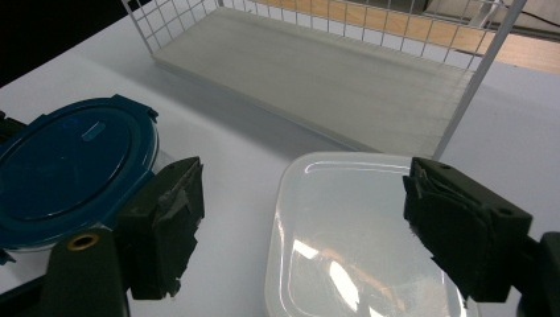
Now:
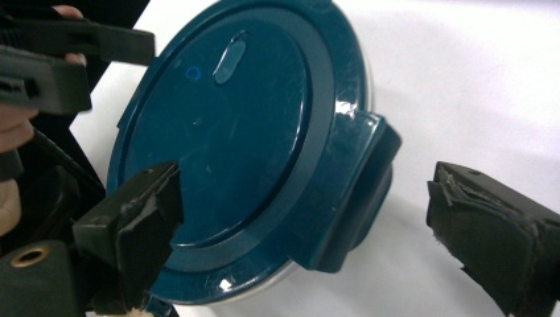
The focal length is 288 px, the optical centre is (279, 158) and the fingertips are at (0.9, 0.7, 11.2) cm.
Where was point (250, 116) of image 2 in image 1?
[97, 162]
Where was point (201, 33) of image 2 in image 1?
[79, 111]
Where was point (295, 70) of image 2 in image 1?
[124, 144]
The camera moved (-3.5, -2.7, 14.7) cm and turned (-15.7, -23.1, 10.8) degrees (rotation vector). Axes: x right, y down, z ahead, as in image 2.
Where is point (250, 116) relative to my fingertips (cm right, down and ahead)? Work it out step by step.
Match in image 1: (97, 162)
Lens distortion: small
Corrected for the turn = (97, 162) rotated by (15.7, 23.1, -10.8) degrees = (227, 106)
Disparity in x = 227 − 250 = -23 px
Pixels from centre = 227 − 279 = -52 px
Depth = (focal length × move right − pixels from centre × move ahead) / disparity = (288 × (-3.5) − (-52) × 14.7) / (-23) = (-1008 − (-764.4)) / (-23) = -243.6 / (-23) = 10.6 cm
Right of the camera = (x − centre x) × depth / focal length = (250 − 279) × 10.6 / 288 = -1.1 cm
Down from the camera = (y − centre y) × depth / focal length = (116 − 158) × 10.6 / 288 = -1.5 cm
From the fingertips = (right, down, depth) − fingertips = (-1.1, -1.5, 10.6) − (0.9, 0.7, 11.2) = (-2.0, -2.2, -0.6) cm
Between the fingers? no
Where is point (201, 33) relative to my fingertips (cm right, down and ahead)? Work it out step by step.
Match in image 1: (79, 111)
Lens distortion: small, but there's too little parallax to triangulate reliably
Depth ≈ 15.0 cm
Right of the camera = (x − centre x) × depth / focal length = (201 − 279) × 15.0 / 288 = -4.1 cm
Down from the camera = (y − centre y) × depth / focal length = (33 − 158) × 15.0 / 288 = -6.5 cm
From the fingertips = (right, down, depth) − fingertips = (-4.1, -6.5, 15.0) − (0.9, 0.7, 11.2) = (-5.0, -7.2, 3.8) cm
Between the fingers? no
